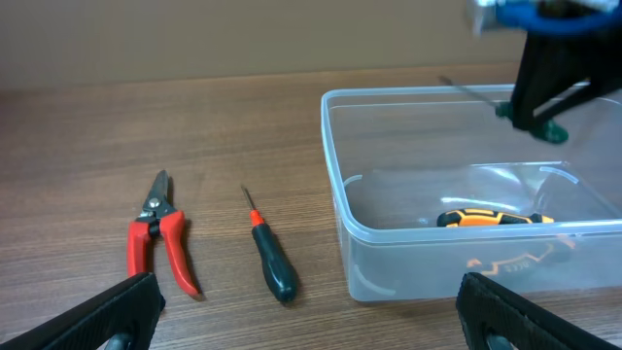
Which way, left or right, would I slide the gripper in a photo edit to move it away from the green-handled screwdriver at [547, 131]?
left
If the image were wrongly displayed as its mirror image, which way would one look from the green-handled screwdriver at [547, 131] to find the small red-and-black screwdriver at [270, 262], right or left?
right
